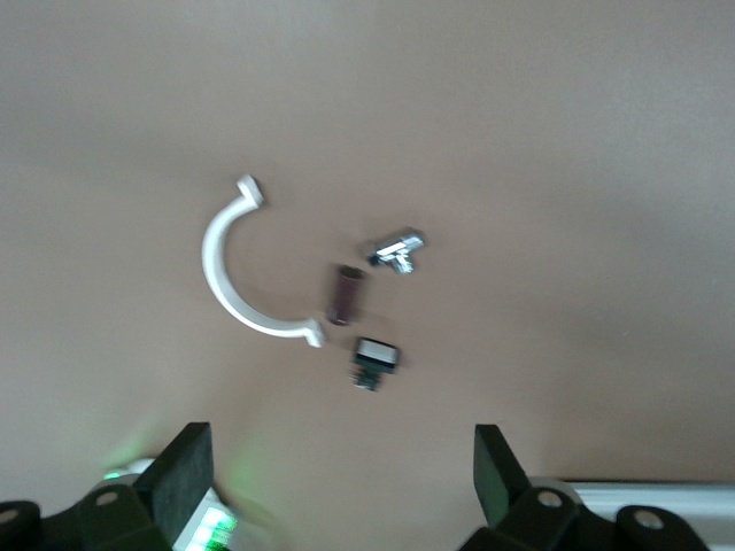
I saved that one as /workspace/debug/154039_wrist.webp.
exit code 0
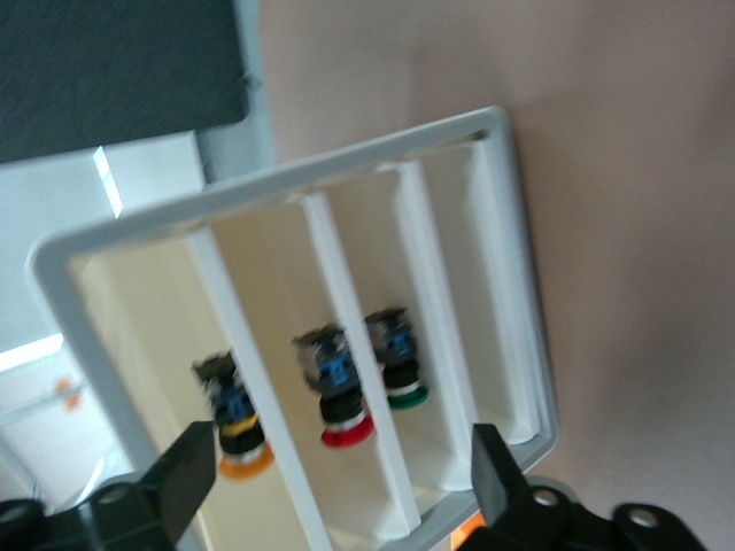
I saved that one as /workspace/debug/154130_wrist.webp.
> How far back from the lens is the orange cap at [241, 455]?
About 272 millimeters.
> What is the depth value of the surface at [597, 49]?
About 251 millimeters.
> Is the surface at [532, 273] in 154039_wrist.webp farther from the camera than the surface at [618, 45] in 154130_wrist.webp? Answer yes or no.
Yes.
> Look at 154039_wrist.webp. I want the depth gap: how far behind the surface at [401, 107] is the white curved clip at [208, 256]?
About 66 millimeters.
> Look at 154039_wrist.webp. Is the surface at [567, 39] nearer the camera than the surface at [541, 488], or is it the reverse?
The surface at [541, 488].
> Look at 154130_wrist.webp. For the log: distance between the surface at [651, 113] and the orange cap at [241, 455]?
About 306 millimeters.
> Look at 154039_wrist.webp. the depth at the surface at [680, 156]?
About 407 millimeters.
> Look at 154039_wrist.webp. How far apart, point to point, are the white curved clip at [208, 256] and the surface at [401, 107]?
About 256 millimeters.
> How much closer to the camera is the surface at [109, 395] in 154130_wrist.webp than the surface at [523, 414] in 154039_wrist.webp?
340 millimeters.
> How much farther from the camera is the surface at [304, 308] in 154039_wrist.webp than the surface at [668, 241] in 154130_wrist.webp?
264 millimeters.
